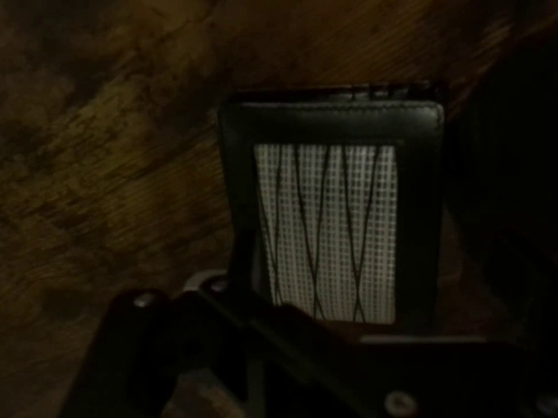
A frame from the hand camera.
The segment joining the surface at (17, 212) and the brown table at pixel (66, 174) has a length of four centimetres.
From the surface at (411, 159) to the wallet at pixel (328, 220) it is four centimetres.
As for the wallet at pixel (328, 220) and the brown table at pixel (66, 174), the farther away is the brown table.
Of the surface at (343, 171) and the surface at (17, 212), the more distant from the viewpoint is the surface at (17, 212).
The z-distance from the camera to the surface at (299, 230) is eighteen centimetres.
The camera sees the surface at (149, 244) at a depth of twenty-three centimetres.
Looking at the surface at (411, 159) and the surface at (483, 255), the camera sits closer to the surface at (411, 159).
